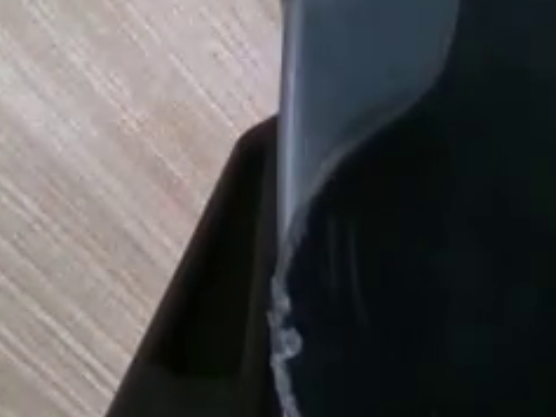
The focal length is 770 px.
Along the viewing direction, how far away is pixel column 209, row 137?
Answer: 284 mm
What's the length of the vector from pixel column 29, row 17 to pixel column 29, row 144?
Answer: 43 mm
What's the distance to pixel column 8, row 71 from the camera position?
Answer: 261 mm
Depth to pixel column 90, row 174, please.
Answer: 271 mm
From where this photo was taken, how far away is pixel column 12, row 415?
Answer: 269 mm
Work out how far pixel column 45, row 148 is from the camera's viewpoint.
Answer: 266 mm
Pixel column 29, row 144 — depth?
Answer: 264 mm
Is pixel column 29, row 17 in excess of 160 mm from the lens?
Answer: Yes
